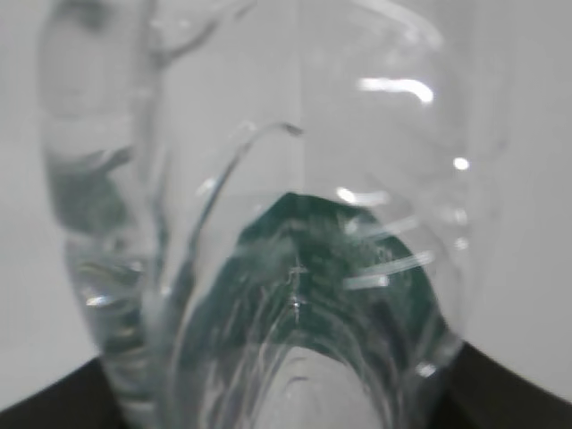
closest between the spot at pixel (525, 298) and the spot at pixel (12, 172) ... the spot at pixel (12, 172)
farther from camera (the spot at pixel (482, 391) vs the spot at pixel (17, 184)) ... the spot at pixel (17, 184)
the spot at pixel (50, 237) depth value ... 255 mm
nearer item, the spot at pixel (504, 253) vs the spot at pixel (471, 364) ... the spot at pixel (471, 364)
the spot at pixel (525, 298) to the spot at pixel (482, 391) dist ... 276 mm
